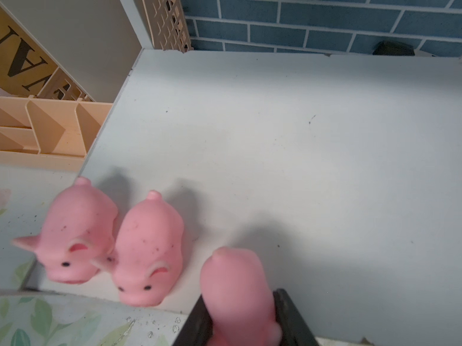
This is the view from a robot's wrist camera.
Please work out how wide the pink pig seen at <143, 264> is. No need to be exact. -> About 3 centimeters.
distance camera the pink pig seen at <143, 264>
No need to be exact. -> The camera is 9 centimeters from the pink pig seen at <143, 264>.
